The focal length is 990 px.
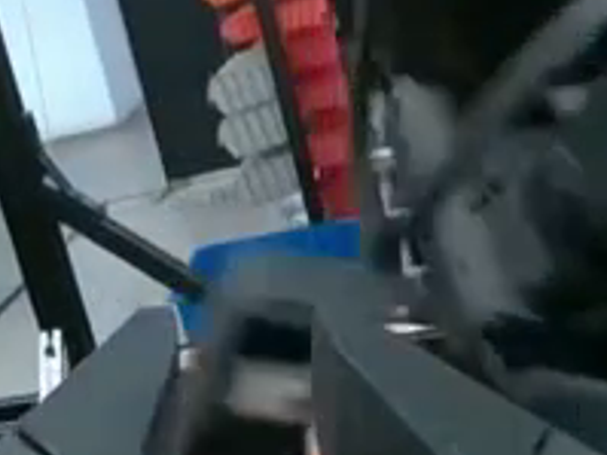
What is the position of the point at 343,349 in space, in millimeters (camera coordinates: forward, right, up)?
(95, 3, -11)

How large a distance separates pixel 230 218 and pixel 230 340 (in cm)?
383.8

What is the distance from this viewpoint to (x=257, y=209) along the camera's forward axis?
313.6cm

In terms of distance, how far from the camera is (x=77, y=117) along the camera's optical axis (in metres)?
5.406

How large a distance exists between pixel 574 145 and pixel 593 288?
3.0cm

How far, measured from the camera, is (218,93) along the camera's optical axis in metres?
2.951

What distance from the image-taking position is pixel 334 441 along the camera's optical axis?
0.098 m

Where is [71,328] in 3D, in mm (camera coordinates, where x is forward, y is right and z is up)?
(838, -204, -88)

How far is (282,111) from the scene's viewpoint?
2892 millimetres

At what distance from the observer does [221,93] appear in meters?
2.942

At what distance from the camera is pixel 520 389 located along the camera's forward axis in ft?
0.622

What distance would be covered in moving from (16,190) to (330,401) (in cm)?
74.3

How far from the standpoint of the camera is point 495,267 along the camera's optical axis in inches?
8.52

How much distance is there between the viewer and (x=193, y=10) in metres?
4.736

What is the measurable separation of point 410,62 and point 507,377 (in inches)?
3.44

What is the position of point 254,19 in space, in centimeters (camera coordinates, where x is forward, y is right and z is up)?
(289.4, -15.3, 61.7)
